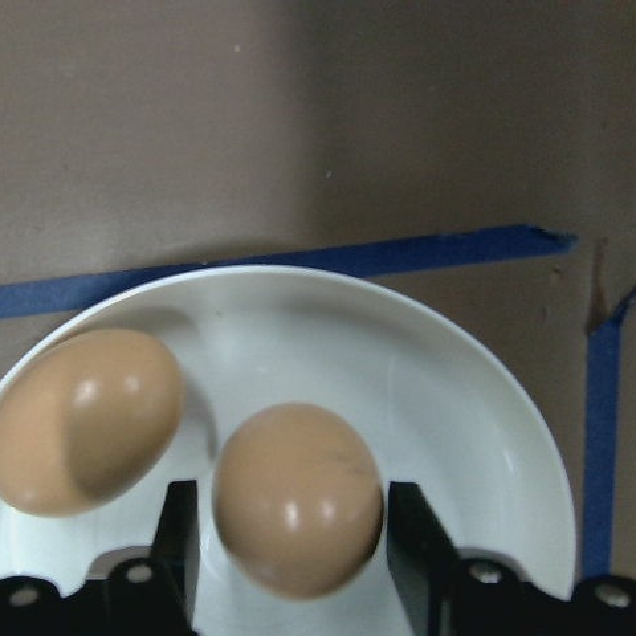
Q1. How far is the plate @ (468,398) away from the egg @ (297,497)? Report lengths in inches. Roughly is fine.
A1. 3

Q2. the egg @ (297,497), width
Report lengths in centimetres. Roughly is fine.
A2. 4

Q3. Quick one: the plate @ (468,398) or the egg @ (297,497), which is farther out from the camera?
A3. plate

